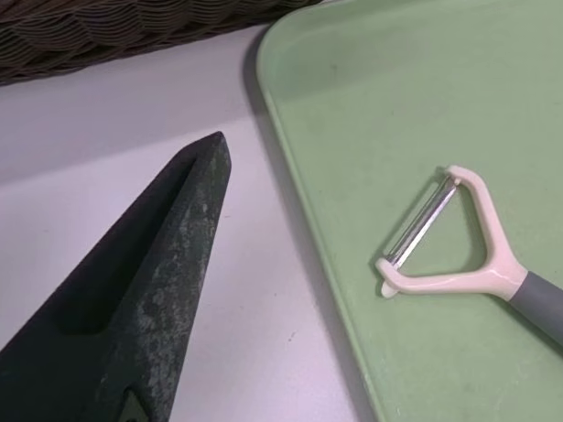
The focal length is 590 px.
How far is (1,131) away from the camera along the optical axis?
297 millimetres

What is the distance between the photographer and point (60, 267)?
0.907ft

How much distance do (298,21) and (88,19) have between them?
100 millimetres

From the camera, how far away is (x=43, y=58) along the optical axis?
0.285 meters

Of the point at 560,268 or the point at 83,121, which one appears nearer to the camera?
the point at 560,268

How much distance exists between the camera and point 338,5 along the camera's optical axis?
29.7 centimetres

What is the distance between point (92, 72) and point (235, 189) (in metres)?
0.092

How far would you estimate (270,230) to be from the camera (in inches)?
10.89

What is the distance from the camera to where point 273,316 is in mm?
266

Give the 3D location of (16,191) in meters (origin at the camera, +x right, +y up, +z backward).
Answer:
(-0.114, 0.009, -0.287)

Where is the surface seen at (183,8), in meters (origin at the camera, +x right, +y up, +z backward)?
(-0.041, 0.087, -0.261)

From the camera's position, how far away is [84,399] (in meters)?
0.073

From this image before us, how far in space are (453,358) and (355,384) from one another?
0.044m

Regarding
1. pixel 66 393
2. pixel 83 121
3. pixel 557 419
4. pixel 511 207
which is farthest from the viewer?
pixel 83 121

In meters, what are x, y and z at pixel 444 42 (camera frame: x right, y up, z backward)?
(0.086, 0.090, -0.300)

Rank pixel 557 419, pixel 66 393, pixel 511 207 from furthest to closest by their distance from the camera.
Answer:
pixel 511 207 → pixel 557 419 → pixel 66 393

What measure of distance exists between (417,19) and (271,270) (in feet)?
0.503

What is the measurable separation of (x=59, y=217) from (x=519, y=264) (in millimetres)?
205

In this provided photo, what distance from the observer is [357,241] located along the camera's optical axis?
270 millimetres

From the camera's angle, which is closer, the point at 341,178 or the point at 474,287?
the point at 474,287

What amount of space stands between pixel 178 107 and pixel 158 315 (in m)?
0.218

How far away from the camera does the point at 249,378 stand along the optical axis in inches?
10.17

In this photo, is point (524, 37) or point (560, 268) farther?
point (524, 37)
